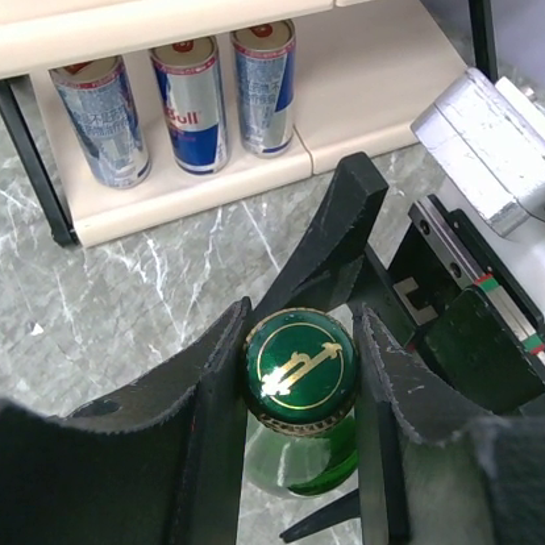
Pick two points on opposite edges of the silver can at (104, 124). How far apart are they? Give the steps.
Real size ~ 4.9 cm
Opposite edges: (77, 132), (138, 115)
Size in pixels = sqrt((138 - 77)**2 + (132 - 115)**2) = 63 px
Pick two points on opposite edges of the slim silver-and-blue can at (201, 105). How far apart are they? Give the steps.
Real size ~ 4.8 cm
Opposite edges: (165, 114), (223, 101)
Size in pixels = sqrt((223 - 165)**2 + (114 - 101)**2) = 59 px
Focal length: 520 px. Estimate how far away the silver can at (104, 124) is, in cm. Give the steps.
Distance from the camera = focal length * real size / size in pixels = 520 * 4.9 / 63 = 40.4 cm
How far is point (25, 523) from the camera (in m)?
0.029
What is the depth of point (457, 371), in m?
0.195
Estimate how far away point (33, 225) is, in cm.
47.6
